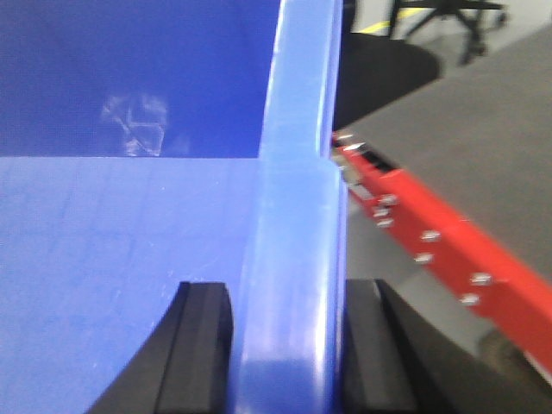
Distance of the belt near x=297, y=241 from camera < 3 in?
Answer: No
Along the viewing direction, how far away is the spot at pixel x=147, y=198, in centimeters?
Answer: The depth is 30.3 cm.
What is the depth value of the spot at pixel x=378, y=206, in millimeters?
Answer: Depth: 646 mm.
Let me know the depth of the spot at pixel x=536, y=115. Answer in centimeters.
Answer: The spot at pixel x=536, y=115 sits about 69.3 cm away.
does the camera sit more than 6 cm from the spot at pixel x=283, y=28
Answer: Yes
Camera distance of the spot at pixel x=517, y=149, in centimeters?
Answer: Close to 64.0 cm.
